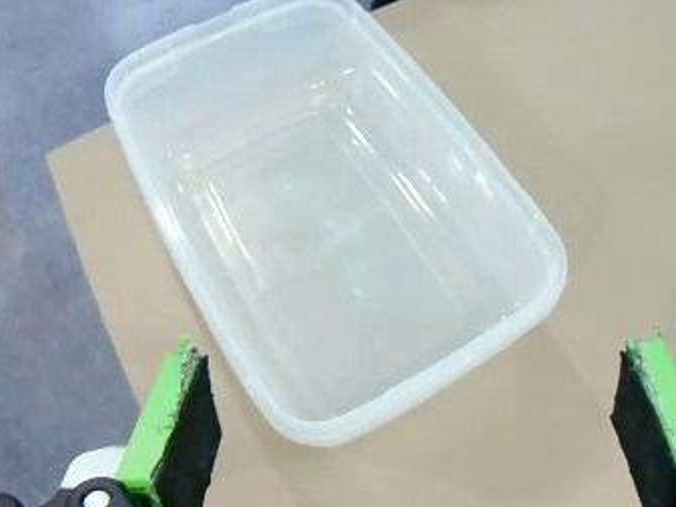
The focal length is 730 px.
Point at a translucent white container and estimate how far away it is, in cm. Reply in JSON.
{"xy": [364, 255], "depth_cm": 56.2}
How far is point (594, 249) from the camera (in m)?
0.577
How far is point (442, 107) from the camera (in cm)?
50.4
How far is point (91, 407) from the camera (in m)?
1.350
